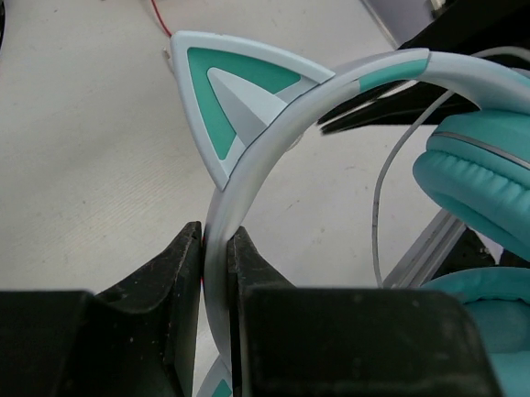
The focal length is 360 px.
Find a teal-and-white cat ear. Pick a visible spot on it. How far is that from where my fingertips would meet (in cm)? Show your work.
Where the fingertips would meet: at (216, 232), depth ≈ 14.9 cm
Teal-and-white cat ear: at (237, 82), depth ≈ 11.5 cm
Forward = object depth - fingertip depth = 11.5 - 14.9 = -3.4 cm
Right of the fingertips ≈ 0.8 cm
Down from the fingertips ≈ -5.2 cm
Straight-line distance = sqrt(forward^2 + right^2 + down^2) = sqrt((-3.4)^2 + 0.8^2 + (-5.2)^2) = 6.3 cm
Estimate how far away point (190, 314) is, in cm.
10.3
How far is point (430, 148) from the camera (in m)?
0.144
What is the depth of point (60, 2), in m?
0.387
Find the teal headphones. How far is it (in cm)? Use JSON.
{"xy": [251, 94], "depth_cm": 11.6}
